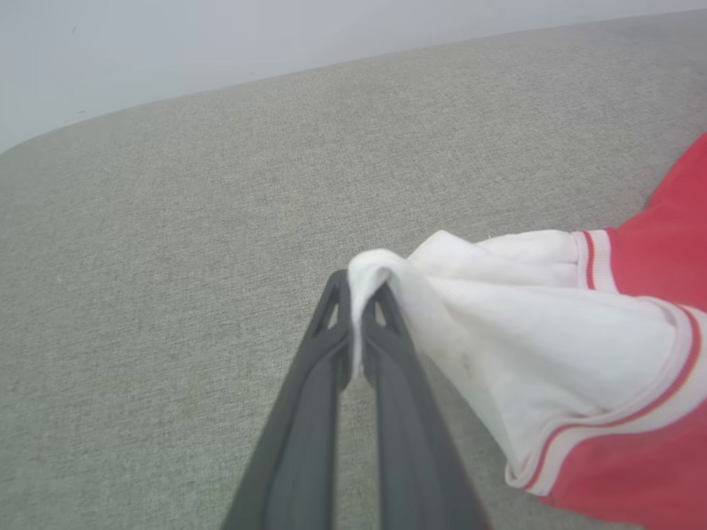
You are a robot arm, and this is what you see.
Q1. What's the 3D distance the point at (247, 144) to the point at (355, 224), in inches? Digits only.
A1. 5.3

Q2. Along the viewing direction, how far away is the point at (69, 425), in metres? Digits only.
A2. 0.177

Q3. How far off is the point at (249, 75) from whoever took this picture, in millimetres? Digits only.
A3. 563

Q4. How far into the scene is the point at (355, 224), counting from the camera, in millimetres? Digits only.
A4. 224

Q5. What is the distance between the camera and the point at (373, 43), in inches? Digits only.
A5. 21.6

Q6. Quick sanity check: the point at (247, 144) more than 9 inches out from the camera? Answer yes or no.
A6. Yes

